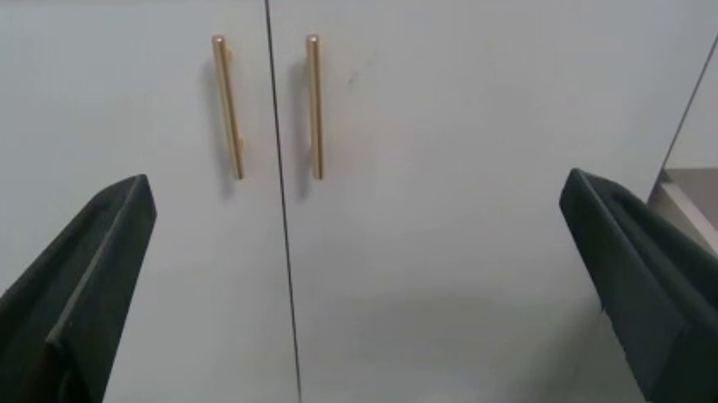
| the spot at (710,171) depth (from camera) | 59.5 centimeters |
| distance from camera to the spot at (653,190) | 61.4 centimeters |
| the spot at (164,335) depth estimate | 69.7 centimeters |
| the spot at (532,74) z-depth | 50.6 centimeters |
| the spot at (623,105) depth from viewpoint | 53.5 centimeters |
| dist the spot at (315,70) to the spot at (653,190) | 39.4 centimeters |
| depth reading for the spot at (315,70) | 46.2 centimeters |
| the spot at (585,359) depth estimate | 78.5 centimeters |
